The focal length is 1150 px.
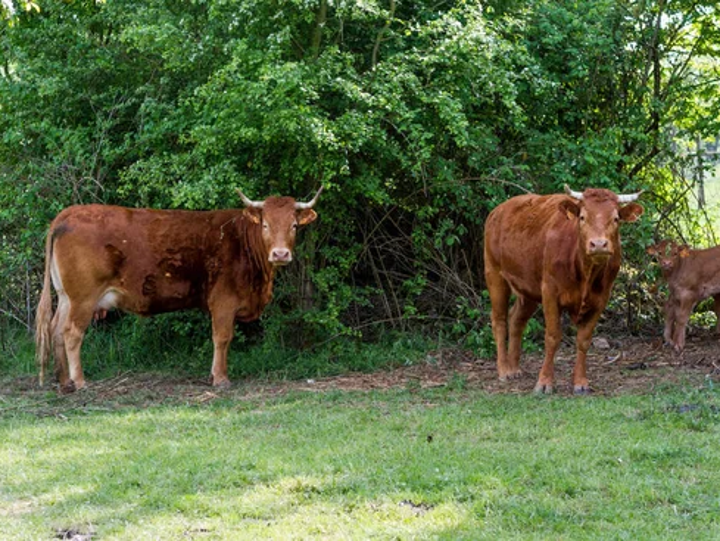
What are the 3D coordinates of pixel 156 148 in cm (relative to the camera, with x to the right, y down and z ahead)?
(-219, -132, 1234)

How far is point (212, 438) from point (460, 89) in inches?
192

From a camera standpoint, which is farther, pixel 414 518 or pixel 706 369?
pixel 706 369

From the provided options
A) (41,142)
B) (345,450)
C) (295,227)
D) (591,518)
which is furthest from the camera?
(41,142)

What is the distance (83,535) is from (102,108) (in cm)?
788

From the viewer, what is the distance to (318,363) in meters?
11.6

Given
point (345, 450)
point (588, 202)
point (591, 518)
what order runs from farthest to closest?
point (588, 202) → point (345, 450) → point (591, 518)

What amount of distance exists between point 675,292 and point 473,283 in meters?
2.22

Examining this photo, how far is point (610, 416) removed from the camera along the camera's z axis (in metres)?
8.60

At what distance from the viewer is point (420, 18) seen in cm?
1230

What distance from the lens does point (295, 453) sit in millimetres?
7725

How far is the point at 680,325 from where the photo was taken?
12496mm

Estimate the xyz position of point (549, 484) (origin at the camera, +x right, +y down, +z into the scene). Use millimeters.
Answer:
(1119, 1258, 6754)

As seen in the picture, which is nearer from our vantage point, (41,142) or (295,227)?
(295,227)

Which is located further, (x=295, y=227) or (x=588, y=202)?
(x=295, y=227)

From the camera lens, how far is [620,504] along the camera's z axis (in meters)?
6.35

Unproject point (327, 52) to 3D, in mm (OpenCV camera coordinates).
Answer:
(-315, -2117, 11132)

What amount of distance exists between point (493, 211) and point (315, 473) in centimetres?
479

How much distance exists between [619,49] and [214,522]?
8806mm

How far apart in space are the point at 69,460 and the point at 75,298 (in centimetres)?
347

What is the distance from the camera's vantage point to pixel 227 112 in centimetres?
1079

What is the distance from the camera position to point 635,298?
1342 centimetres

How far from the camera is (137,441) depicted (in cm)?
838
